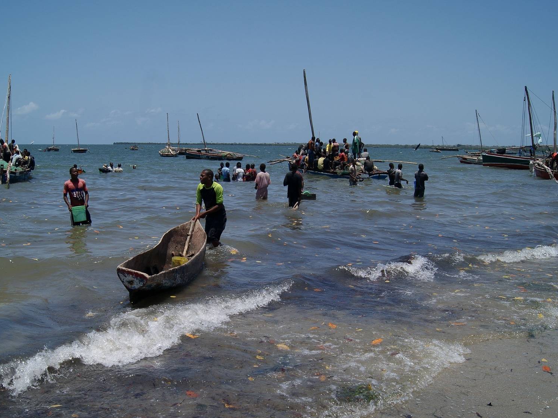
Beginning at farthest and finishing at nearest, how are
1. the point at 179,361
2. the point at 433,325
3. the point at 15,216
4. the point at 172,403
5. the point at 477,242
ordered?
the point at 15,216, the point at 477,242, the point at 433,325, the point at 179,361, the point at 172,403

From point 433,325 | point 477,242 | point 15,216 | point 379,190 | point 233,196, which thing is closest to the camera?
point 433,325

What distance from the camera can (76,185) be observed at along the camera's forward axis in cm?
1142

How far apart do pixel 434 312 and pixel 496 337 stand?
949 millimetres

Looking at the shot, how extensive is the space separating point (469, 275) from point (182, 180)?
2559cm

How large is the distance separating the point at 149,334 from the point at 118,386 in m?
1.17

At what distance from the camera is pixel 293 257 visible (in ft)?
32.6

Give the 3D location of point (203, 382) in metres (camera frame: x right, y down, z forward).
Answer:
(-0.70, 1.61, 4.25)

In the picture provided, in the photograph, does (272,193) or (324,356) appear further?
(272,193)

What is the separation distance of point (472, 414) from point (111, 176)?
36.0 metres

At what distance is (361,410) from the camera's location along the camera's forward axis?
389 centimetres

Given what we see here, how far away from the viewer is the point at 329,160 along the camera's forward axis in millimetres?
29347

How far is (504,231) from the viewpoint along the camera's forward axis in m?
13.8

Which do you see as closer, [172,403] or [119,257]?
[172,403]

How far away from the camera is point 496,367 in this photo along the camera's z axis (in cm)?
483

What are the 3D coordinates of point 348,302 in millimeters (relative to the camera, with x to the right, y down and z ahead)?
(1018, 1377, 6927)

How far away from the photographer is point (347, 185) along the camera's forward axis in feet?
87.8

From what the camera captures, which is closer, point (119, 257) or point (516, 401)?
point (516, 401)

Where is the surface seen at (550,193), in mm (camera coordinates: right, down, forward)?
(14137, -807, 25296)

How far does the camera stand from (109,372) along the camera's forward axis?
4.43 metres

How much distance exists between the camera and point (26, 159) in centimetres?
2759

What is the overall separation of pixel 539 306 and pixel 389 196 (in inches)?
609

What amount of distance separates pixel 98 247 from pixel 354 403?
7.87 m
